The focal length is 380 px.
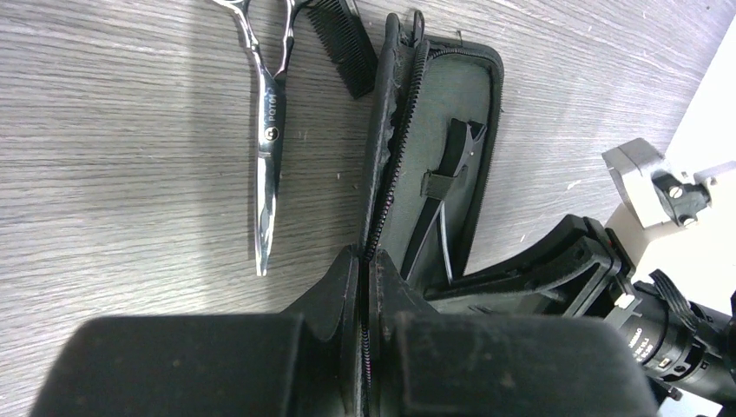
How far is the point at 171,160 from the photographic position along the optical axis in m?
0.152

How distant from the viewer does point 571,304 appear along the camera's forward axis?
228 millimetres

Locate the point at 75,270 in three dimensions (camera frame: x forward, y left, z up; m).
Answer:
(0.147, 0.116, -0.024)

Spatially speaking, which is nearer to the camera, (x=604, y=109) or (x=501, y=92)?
(x=501, y=92)

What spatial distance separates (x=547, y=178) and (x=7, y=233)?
0.379 metres

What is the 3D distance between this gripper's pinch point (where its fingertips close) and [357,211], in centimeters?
7.9

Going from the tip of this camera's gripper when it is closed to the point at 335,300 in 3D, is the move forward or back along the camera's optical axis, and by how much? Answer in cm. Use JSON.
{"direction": "back", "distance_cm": 5.8}

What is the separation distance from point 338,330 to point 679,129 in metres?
0.690

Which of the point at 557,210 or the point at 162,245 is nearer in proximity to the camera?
the point at 162,245

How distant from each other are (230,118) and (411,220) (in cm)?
12.8

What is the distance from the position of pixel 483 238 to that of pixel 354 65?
0.208 meters

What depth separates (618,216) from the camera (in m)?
0.243

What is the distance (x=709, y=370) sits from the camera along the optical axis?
0.727ft

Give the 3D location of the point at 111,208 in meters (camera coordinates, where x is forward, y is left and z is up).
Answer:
(0.146, 0.101, 0.000)

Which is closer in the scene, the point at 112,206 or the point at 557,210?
the point at 112,206

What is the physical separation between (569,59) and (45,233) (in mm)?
350

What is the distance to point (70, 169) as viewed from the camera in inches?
5.24

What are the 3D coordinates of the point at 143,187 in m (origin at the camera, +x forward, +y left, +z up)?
(0.150, 0.090, 0.009)

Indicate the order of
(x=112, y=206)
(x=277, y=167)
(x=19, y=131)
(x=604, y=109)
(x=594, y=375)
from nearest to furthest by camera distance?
(x=594, y=375) → (x=19, y=131) → (x=112, y=206) → (x=277, y=167) → (x=604, y=109)

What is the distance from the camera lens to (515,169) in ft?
1.045

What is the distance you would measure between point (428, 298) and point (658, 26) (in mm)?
364

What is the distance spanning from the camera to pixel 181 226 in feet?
0.544

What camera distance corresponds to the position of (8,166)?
12.3 centimetres

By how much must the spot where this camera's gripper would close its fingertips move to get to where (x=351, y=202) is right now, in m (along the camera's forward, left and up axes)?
(0.072, 0.007, 0.022)

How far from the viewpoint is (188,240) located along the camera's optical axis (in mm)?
170

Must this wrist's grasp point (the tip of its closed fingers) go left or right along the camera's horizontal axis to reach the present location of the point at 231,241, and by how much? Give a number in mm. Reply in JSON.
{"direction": "left", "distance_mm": 64}

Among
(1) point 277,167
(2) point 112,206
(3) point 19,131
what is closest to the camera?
(3) point 19,131
